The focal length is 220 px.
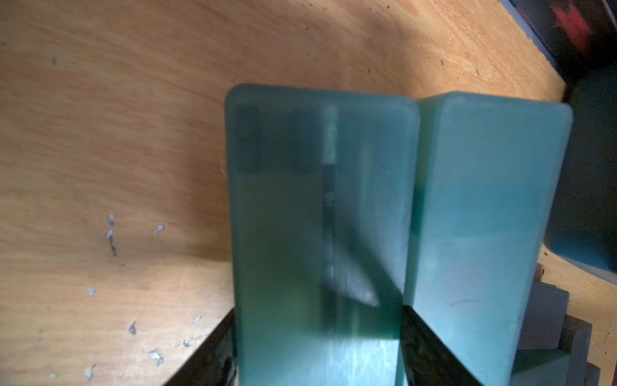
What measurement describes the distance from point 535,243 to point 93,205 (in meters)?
0.206

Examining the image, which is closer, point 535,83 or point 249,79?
point 249,79

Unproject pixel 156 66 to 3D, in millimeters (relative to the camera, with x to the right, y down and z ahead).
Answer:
(-75, -57, 102)

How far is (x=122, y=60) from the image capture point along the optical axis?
9.7cm

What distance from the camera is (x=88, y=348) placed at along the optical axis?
0.323 feet

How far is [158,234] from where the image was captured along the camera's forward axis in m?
0.107

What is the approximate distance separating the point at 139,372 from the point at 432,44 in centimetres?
28.3

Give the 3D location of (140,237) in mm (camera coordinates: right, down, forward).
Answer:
(-84, 19, 104)

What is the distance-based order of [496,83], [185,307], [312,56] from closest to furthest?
[185,307], [312,56], [496,83]

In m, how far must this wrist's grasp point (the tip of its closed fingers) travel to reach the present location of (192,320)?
0.071

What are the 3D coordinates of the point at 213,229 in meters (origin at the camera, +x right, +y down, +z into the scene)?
(-0.055, 0.018, 0.117)

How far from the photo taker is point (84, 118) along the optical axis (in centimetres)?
9.3

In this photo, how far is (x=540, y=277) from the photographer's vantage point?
29.7cm

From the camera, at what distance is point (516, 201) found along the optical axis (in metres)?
0.099

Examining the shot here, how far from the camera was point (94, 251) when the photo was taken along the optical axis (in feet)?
0.319

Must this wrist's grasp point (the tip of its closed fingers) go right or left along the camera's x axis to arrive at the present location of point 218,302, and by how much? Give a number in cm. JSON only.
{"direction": "left", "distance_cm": 5.4}

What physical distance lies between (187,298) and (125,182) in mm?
62

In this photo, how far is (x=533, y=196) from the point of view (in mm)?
100

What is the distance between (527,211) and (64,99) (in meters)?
0.209

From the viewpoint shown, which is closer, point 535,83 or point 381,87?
point 381,87

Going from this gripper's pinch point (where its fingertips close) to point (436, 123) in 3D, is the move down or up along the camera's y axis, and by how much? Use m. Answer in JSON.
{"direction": "up", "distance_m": 0.077}

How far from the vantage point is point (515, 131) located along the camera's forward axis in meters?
0.094

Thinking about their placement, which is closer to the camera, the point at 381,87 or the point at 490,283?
the point at 490,283

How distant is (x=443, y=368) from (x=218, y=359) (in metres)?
0.070

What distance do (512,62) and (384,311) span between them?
30.3cm

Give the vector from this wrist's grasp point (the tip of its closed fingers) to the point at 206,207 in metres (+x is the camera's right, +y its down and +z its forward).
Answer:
(-0.058, -0.044, 0.020)

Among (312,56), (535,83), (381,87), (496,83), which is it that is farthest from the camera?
(535,83)
